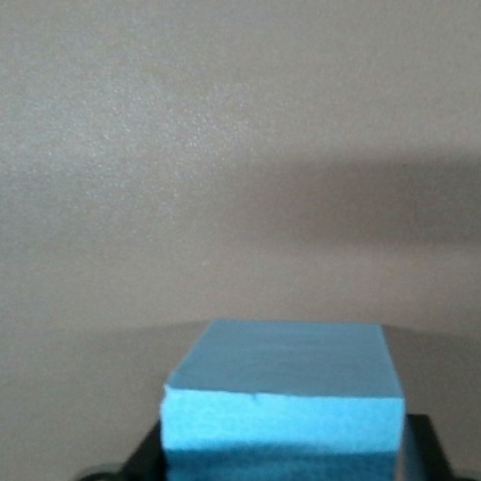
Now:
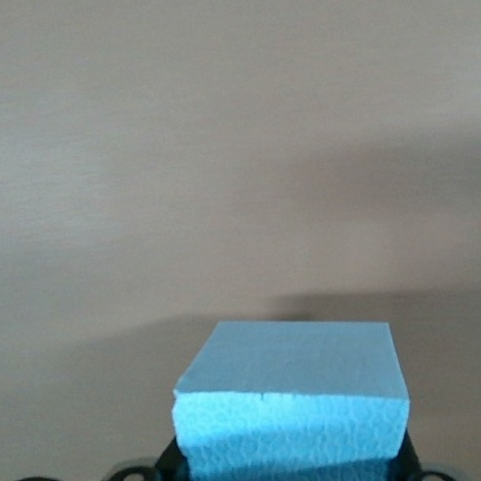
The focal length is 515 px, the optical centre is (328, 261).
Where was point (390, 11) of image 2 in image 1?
out of view
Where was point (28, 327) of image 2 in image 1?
[381, 324]
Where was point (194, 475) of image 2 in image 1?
moved
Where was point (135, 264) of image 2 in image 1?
out of view
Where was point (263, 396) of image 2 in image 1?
moved
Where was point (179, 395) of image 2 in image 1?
moved
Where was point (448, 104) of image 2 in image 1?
out of view
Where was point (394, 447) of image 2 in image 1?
moved
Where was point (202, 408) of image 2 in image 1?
moved
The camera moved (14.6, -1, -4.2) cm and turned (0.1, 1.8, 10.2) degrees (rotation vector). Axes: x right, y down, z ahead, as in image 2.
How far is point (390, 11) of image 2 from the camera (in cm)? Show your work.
Same point in image 1: out of view, so can't triangulate
Depth by eye ≈ 21.3 cm
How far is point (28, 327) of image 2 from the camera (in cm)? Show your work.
Same point in image 1: (381, 324)
Lens distortion: small
Corrected for the turn = (381, 324) rotated by (-0.1, -1.8, -10.2) degrees = (375, 316)
Shift in x = 375 − 28 = 347 px
Pixels from centre = 375 − 328 = 47 px
Depth = (focal length × move right − pixels from centre × move ahead) ÷ shift = (515 × 14.6 − 47 × (-4.2)) ÷ 347 = (7519 − (-197.4)) ÷ 347 = 7716.4 ÷ 347 = 22.2 cm
